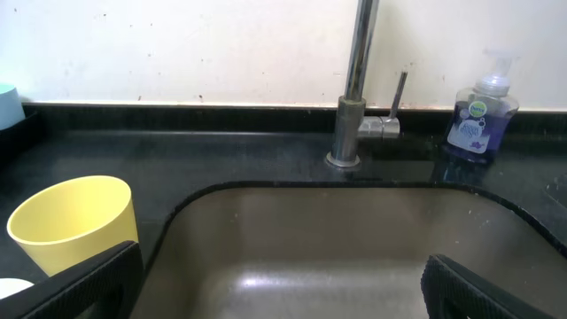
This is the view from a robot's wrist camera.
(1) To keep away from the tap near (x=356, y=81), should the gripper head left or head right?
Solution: Left
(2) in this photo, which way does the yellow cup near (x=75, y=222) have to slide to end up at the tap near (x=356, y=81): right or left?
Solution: Right
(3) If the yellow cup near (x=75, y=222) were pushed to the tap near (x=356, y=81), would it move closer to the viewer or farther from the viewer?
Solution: Farther
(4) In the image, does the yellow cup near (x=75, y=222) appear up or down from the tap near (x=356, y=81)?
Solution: Down
